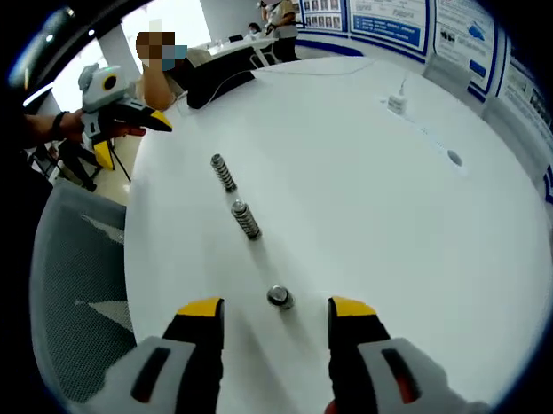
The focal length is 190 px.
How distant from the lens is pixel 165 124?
236 millimetres

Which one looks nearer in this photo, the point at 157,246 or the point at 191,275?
the point at 191,275

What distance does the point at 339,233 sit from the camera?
19.1cm

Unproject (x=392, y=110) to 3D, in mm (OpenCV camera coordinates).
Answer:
(252, -213, 310)

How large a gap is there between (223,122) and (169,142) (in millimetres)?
137

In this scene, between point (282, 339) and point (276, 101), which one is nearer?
point (282, 339)

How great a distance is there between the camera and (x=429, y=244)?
0.534 ft

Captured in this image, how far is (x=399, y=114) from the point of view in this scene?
30.8cm

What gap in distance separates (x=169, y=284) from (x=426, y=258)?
0.984ft

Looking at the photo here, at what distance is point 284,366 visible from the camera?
12.4cm

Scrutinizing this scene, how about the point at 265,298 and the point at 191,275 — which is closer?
the point at 265,298

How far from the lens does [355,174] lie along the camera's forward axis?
232 mm

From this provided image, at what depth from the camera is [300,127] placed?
30.4cm

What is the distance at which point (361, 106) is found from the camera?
33.1 centimetres

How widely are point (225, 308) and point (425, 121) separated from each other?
0.516 meters

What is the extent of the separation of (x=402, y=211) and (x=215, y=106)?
1.540 feet

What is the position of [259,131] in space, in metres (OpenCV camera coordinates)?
(-0.030, -0.134, 0.313)

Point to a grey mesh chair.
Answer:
(70, 260)
